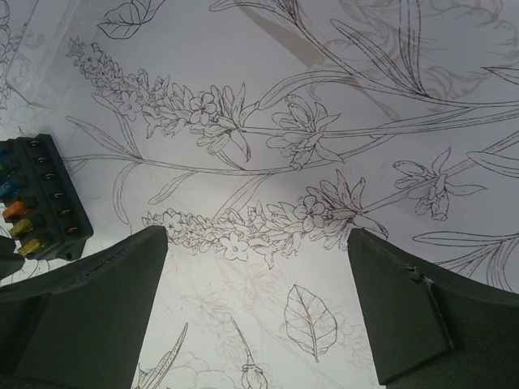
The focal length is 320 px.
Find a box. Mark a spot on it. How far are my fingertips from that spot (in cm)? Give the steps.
Where the fingertips would meet: pixel (249, 234), depth ≈ 14.9 cm
Box: pixel (41, 198), depth ≈ 23.9 cm
Ahead = object depth − fingertip depth = 23.9 − 14.9 = 9.0 cm
Right of the fingertips ≈ -16.1 cm
Down from the fingertips ≈ -1.6 cm
Total distance = √(ahead² + right² + down²) = √(9.0² + (-16.1)² + (-1.6)²) = 18.5 cm
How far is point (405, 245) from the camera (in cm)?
18.1
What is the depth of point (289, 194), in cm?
20.1
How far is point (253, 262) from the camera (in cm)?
21.2
